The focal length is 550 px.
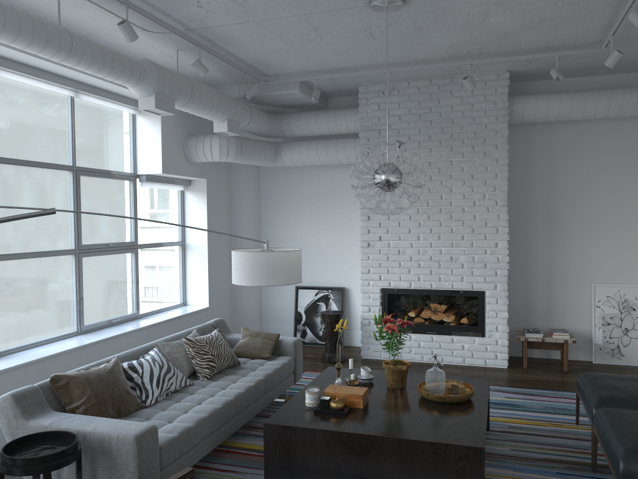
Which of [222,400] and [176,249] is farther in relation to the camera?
[176,249]

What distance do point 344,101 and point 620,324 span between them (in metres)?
4.19

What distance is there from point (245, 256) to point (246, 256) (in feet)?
0.03

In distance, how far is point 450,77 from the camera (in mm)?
6112

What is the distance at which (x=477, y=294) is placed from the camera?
241 inches

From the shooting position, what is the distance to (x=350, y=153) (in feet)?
21.7

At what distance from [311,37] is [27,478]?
152 inches

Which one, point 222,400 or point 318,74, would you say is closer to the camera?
point 222,400

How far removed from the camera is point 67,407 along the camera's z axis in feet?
10.9

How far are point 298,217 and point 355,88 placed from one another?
183cm

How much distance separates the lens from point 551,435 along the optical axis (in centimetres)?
416

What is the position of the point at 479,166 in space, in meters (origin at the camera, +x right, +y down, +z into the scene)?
(1.76, -0.80, 6.05)

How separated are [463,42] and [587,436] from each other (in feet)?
11.2

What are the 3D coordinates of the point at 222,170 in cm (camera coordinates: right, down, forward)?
(-125, -89, 717)

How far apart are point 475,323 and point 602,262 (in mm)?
1618

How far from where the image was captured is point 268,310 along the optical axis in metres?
7.56

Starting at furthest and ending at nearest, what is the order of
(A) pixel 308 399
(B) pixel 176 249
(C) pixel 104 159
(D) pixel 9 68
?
(B) pixel 176 249
(C) pixel 104 159
(D) pixel 9 68
(A) pixel 308 399

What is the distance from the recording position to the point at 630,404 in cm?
355

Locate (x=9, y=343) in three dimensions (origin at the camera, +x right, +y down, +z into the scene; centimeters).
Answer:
(-1104, 370, 1972)

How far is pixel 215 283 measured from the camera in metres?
7.00

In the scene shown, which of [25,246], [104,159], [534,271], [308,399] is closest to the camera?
[308,399]

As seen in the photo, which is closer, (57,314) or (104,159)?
(57,314)

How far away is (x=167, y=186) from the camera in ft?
21.3
